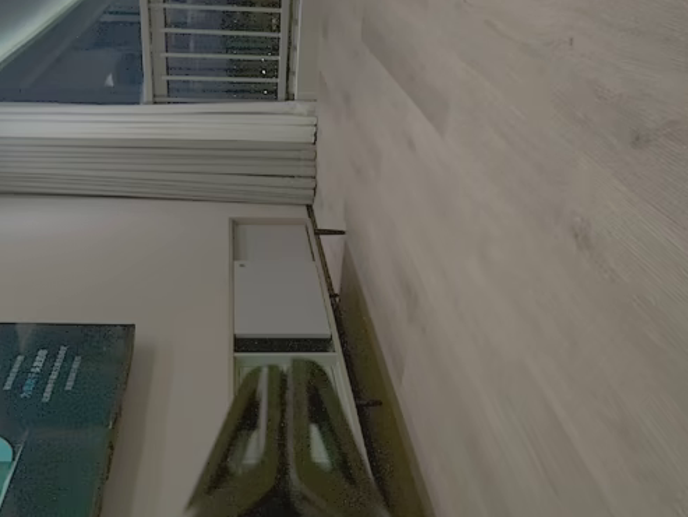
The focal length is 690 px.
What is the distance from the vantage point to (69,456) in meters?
2.014

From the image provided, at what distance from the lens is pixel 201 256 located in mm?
3365

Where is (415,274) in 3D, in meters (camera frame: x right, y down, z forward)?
(0.198, 0.048, 1.994)

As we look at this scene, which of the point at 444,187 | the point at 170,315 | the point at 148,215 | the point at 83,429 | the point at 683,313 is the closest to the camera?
the point at 683,313

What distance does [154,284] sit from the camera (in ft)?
10.142

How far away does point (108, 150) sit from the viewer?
3.790m

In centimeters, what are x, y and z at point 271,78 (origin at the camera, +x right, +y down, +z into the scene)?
(-43.9, -106.9, 416.5)

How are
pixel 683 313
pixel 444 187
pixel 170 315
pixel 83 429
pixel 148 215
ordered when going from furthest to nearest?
pixel 148 215 > pixel 170 315 > pixel 83 429 > pixel 444 187 > pixel 683 313

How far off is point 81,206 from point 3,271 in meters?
0.781

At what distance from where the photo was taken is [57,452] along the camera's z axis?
6.669 ft

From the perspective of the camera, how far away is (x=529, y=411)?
124.0 centimetres

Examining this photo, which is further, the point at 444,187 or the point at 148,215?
the point at 148,215

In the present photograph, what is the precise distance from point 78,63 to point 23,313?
1861 mm

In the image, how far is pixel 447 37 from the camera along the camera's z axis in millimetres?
1718

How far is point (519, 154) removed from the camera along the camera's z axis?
50.39 inches

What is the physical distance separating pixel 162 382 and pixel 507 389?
1.496m

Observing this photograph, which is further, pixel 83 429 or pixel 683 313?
pixel 83 429

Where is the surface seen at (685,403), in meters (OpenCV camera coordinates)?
(0.387, 0.166, 0.826)

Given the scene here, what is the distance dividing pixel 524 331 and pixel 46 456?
1494 mm

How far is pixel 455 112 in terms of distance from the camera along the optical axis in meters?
1.642

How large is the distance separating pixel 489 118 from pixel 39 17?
11.206 ft

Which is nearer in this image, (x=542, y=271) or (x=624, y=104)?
(x=624, y=104)

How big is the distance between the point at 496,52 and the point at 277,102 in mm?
2764
